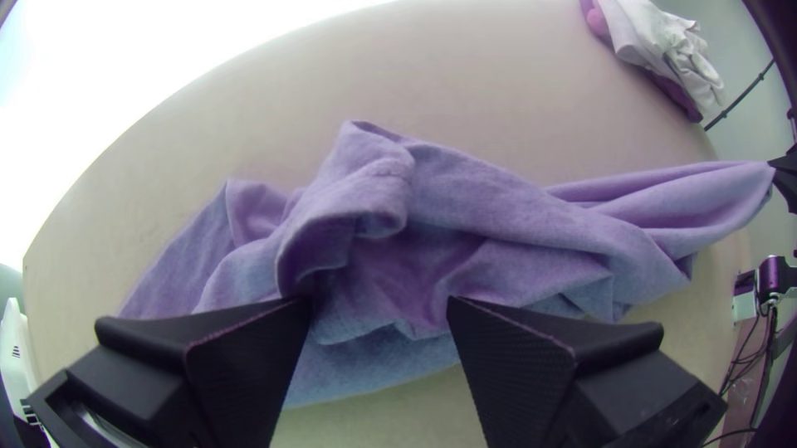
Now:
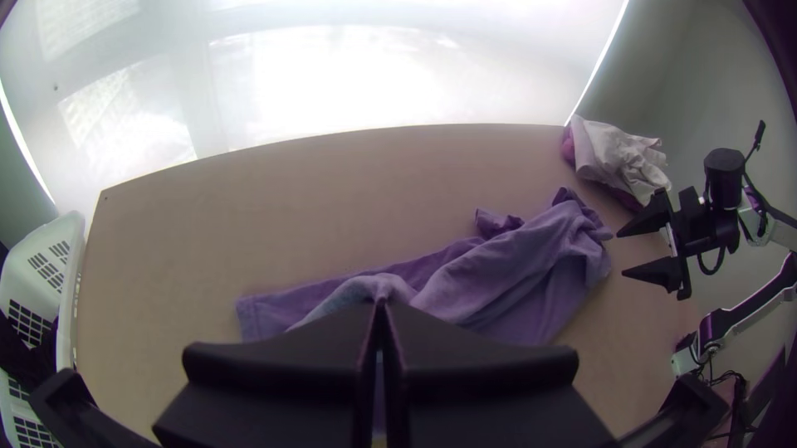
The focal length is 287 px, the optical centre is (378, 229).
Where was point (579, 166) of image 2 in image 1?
[620, 45]
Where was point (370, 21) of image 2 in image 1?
out of view
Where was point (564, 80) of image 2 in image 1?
out of view
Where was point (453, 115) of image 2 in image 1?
out of view
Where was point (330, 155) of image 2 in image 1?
[233, 89]
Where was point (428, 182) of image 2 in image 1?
[413, 87]
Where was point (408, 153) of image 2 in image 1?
[366, 47]
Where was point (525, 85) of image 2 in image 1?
out of view
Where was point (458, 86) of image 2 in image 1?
out of view
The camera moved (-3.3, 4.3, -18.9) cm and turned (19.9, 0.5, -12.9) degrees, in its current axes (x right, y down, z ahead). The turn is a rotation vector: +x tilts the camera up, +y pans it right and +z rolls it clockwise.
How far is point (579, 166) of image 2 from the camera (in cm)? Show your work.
In image 1: (620, 45)
Lens distortion: too large to triangulate
Depth by eye ≈ 49.5 cm
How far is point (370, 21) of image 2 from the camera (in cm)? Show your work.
In image 1: out of view, so can't triangulate
Depth by eye ≈ 51.8 cm
